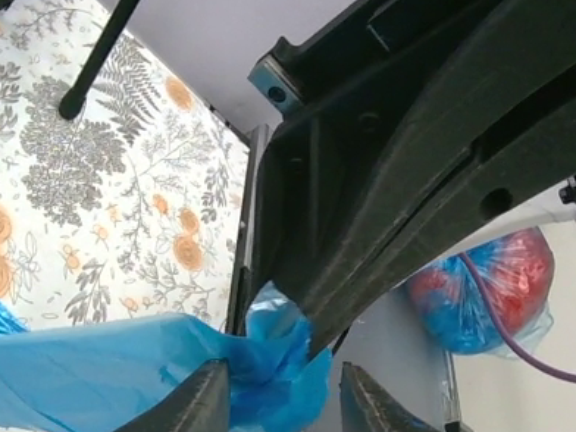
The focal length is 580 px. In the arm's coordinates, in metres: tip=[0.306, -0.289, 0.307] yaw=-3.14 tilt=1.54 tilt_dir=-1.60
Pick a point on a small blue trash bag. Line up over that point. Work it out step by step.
Small blue trash bag: at (74, 382)
Spot straight below the gripper: (284, 373)
Error right in the picture ≈ -0.027 m
Error up in the picture ≈ 0.004 m
Picture right, in the arm's axes = (cos(yaw), sin(yaw)) = (cos(-3.14), sin(-3.14)) = (-1.000, -0.002)
Picture up, in the arm's axes = (-sin(yaw), cos(yaw)) = (0.002, -1.000)
Move = error right · picture right + error up · picture up = -0.027 · (-1.000, -0.002) + 0.004 · (0.002, -1.000) = (0.027, -0.004) m
Goal = tip + move = (0.306, -0.289) + (0.027, -0.004) = (0.333, -0.293) m
Length of the move = √(0.027² + (-0.004)²) = 0.027 m
Already lined up (within 0.02 m)? 0.027 ≥ 0.02, so no
